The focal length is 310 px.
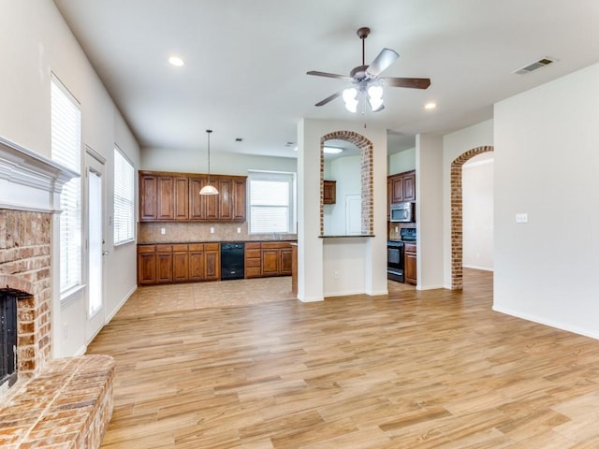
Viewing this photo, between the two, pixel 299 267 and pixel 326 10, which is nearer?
pixel 326 10

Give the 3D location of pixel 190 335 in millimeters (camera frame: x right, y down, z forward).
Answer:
(-1223, 1244, 3516)

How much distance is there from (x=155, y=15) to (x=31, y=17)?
0.82 meters

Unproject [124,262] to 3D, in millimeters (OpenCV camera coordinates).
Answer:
(-2863, 618, 5113)

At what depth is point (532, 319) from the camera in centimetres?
397

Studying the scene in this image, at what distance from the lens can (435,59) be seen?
3.21 metres

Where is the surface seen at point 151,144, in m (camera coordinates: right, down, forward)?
(-3.17, -1.71, 6.69)

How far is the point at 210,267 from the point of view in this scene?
6836 mm

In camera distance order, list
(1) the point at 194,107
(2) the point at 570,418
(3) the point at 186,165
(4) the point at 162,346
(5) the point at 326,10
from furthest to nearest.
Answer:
1. (3) the point at 186,165
2. (1) the point at 194,107
3. (4) the point at 162,346
4. (5) the point at 326,10
5. (2) the point at 570,418

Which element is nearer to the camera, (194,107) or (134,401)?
(134,401)

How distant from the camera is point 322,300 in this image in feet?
16.6

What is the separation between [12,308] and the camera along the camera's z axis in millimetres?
1888

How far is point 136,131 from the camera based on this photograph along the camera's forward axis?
571 centimetres

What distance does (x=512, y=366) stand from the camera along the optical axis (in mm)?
2715

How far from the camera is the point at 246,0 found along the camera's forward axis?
2.34m

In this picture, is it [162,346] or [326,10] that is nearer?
[326,10]

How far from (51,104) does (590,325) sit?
18.2 feet

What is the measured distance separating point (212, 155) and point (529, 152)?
6.10m

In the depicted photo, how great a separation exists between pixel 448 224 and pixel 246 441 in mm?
5393

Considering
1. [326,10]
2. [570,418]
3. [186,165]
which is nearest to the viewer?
[570,418]

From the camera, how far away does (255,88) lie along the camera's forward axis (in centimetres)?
390

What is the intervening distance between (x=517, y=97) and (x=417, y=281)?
335 cm

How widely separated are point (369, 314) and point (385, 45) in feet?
10.5
